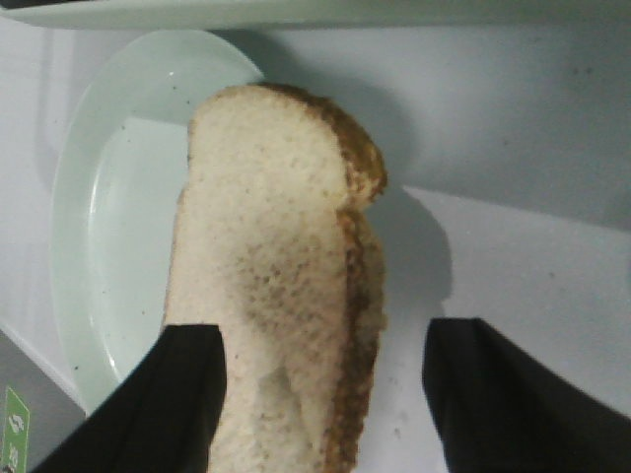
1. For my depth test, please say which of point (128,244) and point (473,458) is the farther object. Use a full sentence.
Between point (128,244) and point (473,458), the object deeper in the scene is point (128,244).
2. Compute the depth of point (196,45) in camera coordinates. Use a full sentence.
Point (196,45) has a depth from the camera of 18.2 cm.
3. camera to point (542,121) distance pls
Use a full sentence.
Point (542,121) lies at roughly 12.9 cm from the camera.
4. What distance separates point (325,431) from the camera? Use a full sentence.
Measured from the camera, point (325,431) is 12.6 cm away.
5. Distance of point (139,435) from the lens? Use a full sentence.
Relative to the camera, point (139,435) sits at a depth of 7.5 cm.
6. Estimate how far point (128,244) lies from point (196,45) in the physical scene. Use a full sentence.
The distance from point (196,45) to point (128,244) is 11.2 cm.
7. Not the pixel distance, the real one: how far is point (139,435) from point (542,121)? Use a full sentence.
In the real scene, point (139,435) and point (542,121) are separated by 11.9 cm, point to point.
